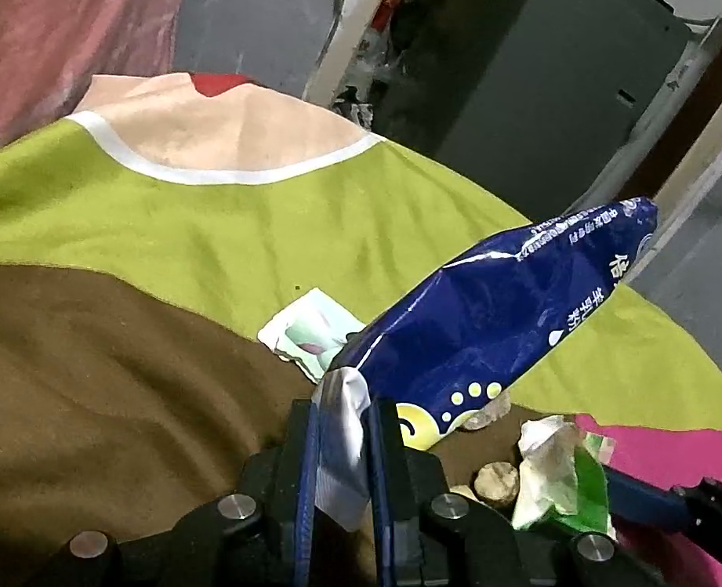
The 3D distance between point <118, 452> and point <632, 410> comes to 25.2cm.
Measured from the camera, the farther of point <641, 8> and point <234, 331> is point <641, 8>.
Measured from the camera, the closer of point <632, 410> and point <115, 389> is point <115, 389>.
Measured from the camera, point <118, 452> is 10.8cm away.
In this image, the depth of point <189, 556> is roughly 6.2cm.
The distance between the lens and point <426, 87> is 120.9cm.
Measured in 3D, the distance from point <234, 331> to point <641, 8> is 119.1cm.
